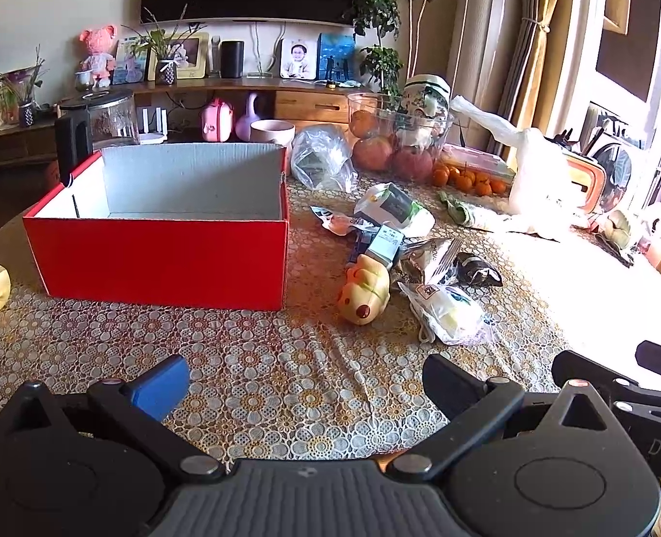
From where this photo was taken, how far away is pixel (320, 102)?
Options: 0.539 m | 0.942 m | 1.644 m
1.644 m
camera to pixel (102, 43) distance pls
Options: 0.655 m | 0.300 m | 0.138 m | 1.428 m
1.428 m
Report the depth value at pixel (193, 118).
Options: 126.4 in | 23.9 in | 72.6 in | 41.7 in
72.6 in
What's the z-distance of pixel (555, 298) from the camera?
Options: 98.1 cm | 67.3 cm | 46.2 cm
46.2 cm
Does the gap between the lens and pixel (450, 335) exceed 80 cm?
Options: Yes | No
No
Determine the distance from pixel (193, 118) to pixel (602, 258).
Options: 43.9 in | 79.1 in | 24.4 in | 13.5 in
79.1 in
